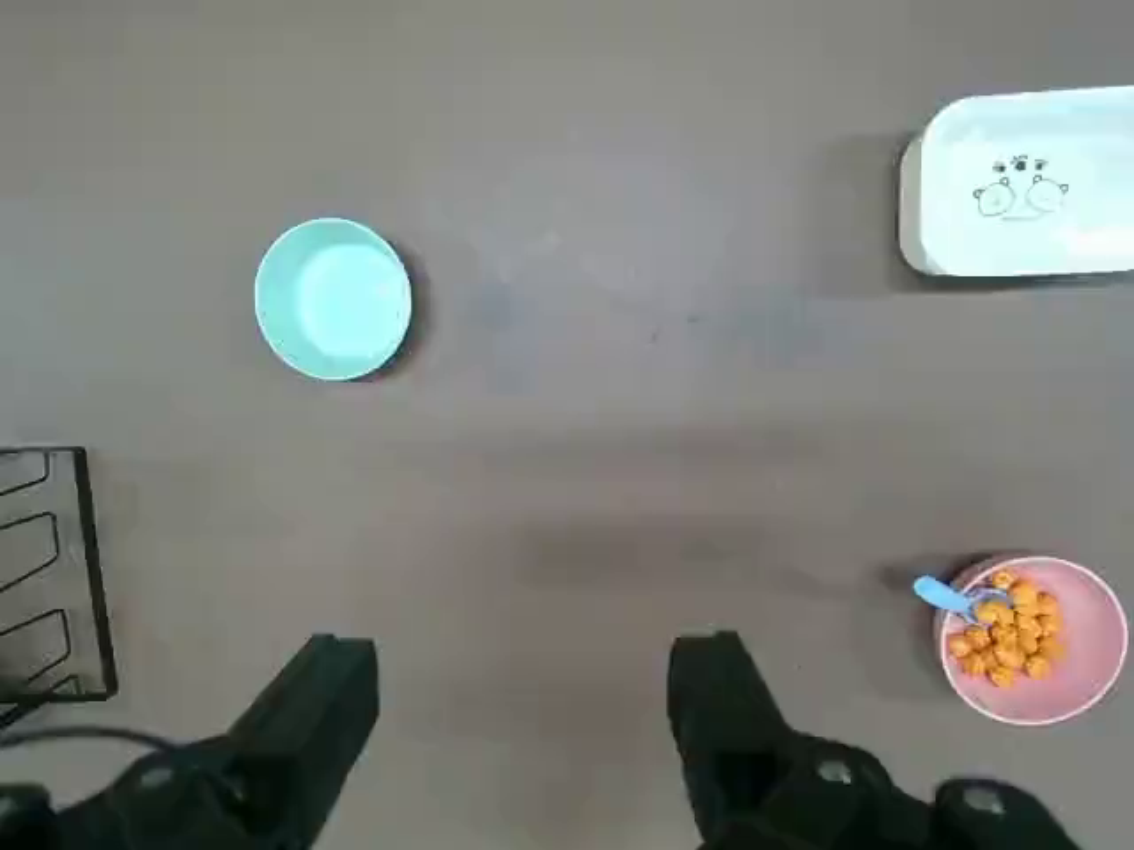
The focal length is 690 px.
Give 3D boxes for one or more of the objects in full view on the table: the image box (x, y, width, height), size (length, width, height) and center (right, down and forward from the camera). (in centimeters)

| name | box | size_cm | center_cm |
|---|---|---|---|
| pink bowl | [934, 556, 195, 170] | [12.9, 12.3, 5.6] | [36.1, 16.7, 53.8] |
| turquoise bowl | [255, 218, 156, 163] | [11.8, 11.1, 3.6] | [-18.1, -9.6, 53.8] |

